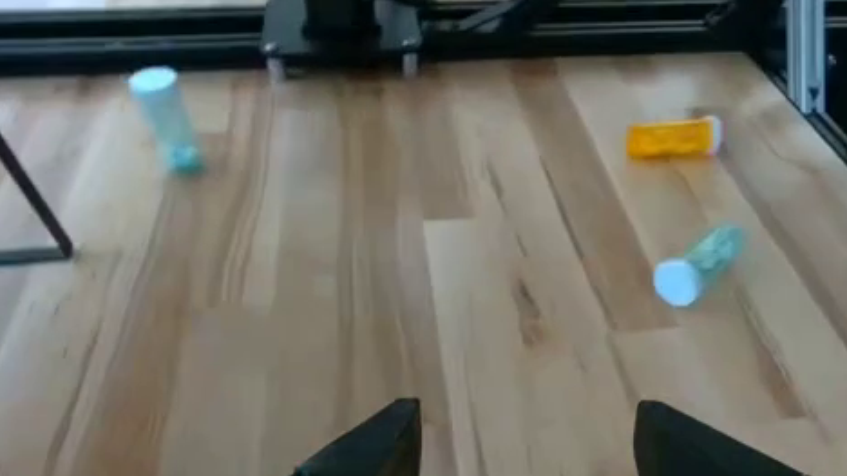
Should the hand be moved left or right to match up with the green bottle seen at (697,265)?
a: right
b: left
a
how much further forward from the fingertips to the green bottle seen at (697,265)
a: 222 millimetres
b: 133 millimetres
a
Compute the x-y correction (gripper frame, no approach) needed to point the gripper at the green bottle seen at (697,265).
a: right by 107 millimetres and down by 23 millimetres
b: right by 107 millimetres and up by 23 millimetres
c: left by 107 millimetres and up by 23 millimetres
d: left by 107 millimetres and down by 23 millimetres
a
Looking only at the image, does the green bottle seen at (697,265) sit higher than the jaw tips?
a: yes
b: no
a
